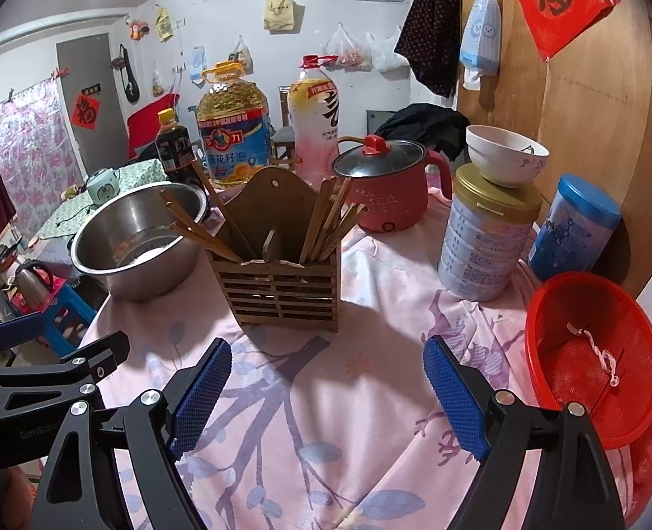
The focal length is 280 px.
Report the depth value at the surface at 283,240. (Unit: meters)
Roughly 0.328 m
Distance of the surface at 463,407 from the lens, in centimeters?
Roughly 8.0 cm
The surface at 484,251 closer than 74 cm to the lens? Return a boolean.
True
